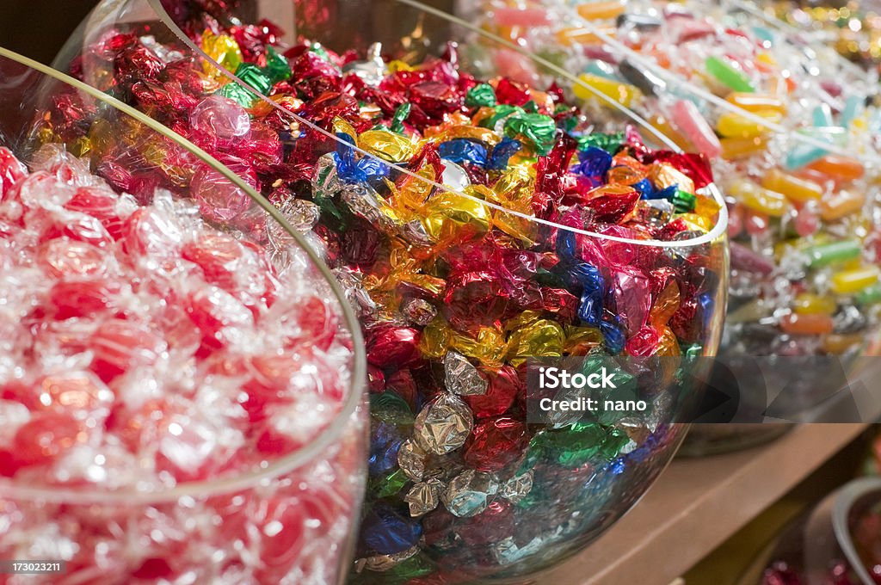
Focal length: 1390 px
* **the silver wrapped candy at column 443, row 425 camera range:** 48.9 cm
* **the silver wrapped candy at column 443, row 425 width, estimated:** 2.2 cm
